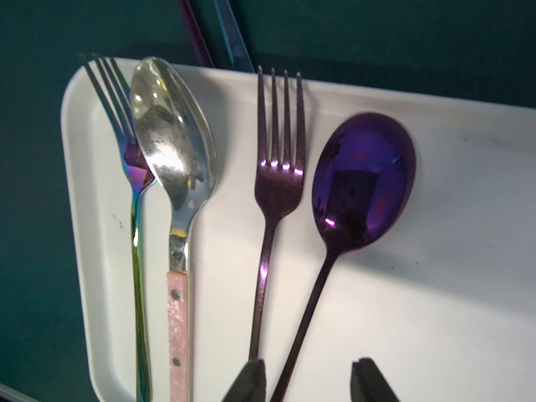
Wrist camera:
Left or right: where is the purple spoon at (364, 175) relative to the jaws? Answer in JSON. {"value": "right"}
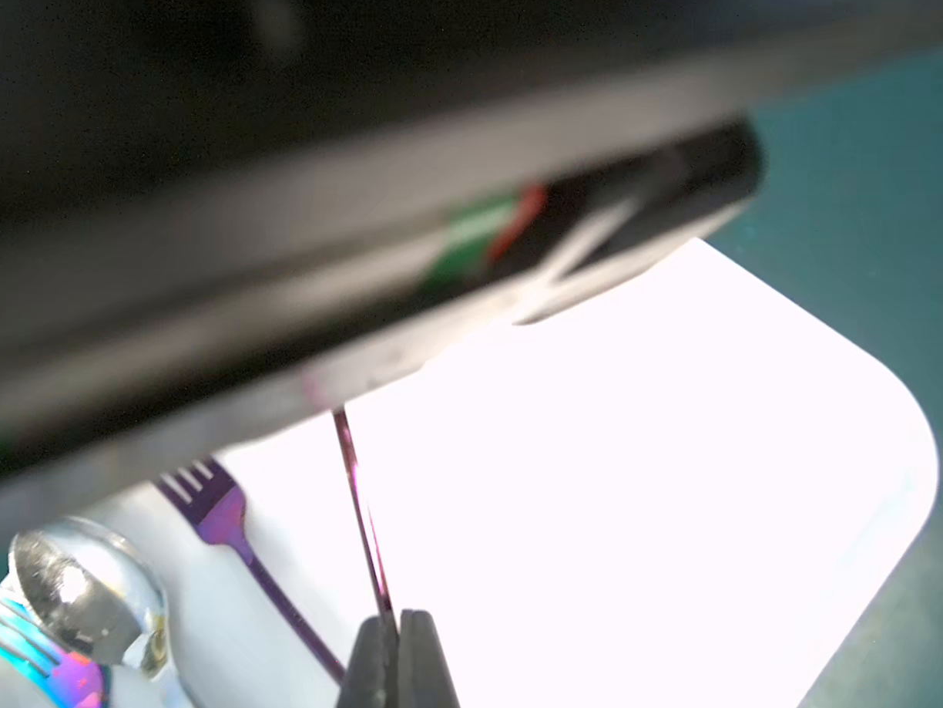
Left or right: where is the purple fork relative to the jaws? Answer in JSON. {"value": "left"}
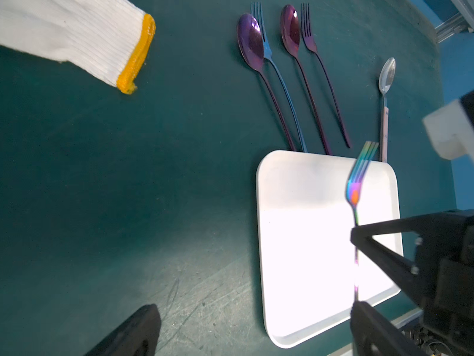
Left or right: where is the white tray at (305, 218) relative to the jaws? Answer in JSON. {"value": "right"}
